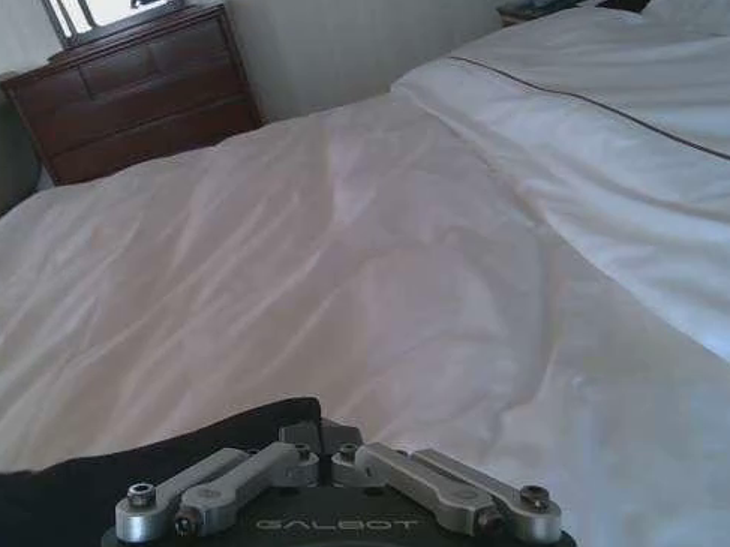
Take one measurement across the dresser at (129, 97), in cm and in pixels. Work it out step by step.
True size ≈ 110.7 cm
Endpoints: (28, 133), (240, 59)
Size in the image = sqrt((240 - 28)^2 + (133 - 59)^2) = 225 px
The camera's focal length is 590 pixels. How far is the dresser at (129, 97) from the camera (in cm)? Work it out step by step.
Distance from the camera = focal length * true size / size in the image = 590 * 110.7 / 225 = 290.3 cm
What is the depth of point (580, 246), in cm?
65.2
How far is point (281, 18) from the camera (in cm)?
307.5
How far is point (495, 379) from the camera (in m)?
0.508
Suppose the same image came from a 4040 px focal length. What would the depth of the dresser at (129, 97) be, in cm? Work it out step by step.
Distance from the camera = focal length * true size / size in the image = 4040 * 110.7 / 225 = 1987.7 cm
